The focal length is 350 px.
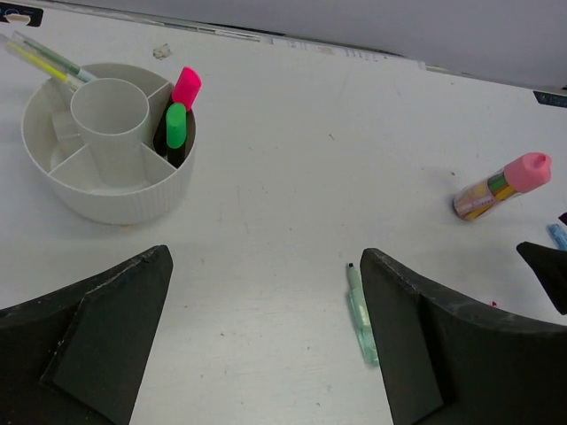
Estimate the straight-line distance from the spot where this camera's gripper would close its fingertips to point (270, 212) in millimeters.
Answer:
282

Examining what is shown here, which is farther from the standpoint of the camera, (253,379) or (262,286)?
(262,286)

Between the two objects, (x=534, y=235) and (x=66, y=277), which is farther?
(x=534, y=235)

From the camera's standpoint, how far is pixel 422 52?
2.131ft

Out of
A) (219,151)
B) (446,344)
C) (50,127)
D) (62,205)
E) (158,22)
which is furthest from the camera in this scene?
(158,22)

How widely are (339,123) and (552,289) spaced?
33.2 centimetres

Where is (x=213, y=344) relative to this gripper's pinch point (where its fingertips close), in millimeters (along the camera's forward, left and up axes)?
(203, 60, -115)

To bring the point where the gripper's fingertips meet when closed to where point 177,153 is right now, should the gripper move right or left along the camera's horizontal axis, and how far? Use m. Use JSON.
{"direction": "left", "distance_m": 0.087}

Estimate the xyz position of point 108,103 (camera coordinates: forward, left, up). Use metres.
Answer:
(0.317, 0.155, 0.104)

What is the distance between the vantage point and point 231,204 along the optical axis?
16.53 inches

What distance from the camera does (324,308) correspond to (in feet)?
1.310

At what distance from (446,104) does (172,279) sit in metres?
0.541

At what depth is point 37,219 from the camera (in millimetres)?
356

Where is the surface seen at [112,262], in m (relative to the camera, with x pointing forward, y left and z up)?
(0.358, 0.171, -0.048)

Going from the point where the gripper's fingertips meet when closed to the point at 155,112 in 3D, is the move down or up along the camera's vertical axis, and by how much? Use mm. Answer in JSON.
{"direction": "up", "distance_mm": 121}

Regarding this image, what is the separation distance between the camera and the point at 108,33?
474 mm

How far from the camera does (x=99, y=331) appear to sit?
0.307ft

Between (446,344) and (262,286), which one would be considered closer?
(446,344)

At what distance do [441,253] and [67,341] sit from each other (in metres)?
0.481

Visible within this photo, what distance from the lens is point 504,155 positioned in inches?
23.35

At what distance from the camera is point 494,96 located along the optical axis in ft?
2.146

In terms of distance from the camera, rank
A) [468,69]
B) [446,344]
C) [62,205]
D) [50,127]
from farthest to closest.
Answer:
[468,69] > [62,205] > [50,127] > [446,344]

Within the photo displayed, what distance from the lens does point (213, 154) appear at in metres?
0.441

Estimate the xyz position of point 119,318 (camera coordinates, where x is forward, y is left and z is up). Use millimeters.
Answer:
(105, 48, -31)

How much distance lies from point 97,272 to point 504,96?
2.473 feet

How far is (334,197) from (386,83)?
10.11 inches
